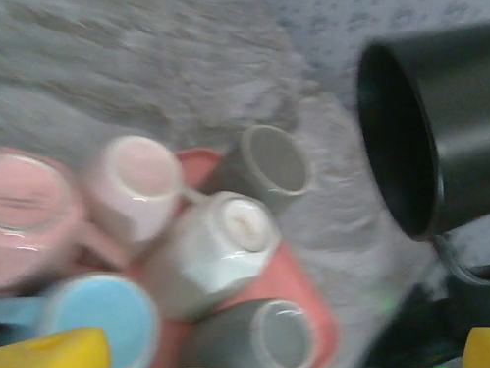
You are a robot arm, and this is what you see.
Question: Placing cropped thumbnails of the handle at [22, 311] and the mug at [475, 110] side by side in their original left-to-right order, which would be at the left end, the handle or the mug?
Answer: The handle

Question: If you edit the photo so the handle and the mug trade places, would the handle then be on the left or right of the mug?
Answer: Right

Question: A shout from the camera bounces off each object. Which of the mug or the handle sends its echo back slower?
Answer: The handle

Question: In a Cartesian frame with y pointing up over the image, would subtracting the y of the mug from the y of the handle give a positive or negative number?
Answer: Negative

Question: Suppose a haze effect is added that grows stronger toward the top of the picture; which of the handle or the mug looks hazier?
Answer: The mug

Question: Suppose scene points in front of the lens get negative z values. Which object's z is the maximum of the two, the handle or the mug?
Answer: The mug

